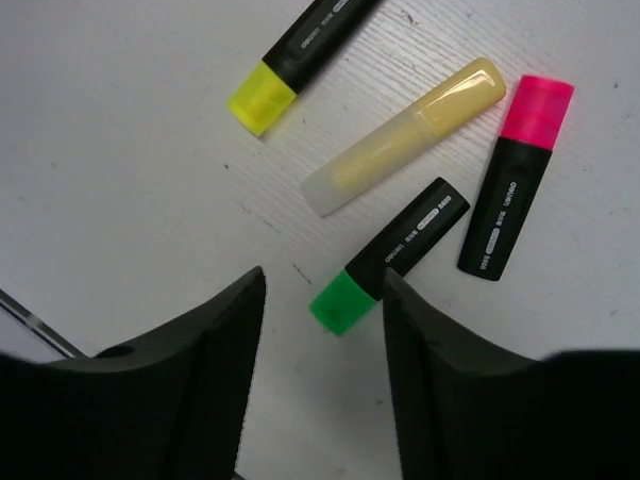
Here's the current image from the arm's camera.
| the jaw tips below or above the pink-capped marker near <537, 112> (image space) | below |
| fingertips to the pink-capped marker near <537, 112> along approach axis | 4 inches |
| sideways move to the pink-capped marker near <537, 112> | 4 inches to the right |
